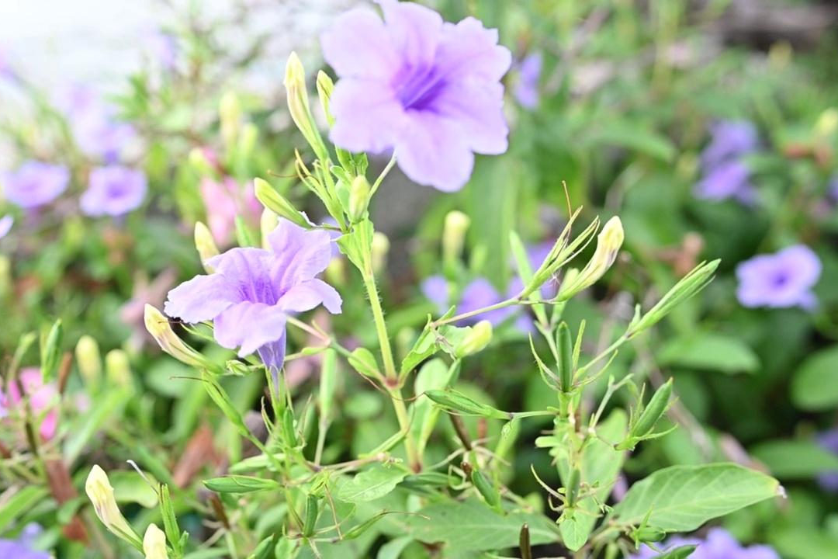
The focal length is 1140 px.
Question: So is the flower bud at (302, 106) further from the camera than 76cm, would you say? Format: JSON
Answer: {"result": false}

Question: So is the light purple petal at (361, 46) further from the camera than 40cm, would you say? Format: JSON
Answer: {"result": false}

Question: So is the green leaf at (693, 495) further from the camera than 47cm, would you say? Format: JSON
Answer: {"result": false}

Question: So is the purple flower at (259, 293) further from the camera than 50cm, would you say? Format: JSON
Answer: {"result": false}

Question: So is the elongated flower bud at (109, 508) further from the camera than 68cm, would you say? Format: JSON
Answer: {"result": false}

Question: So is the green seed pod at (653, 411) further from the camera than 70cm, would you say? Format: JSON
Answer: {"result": false}

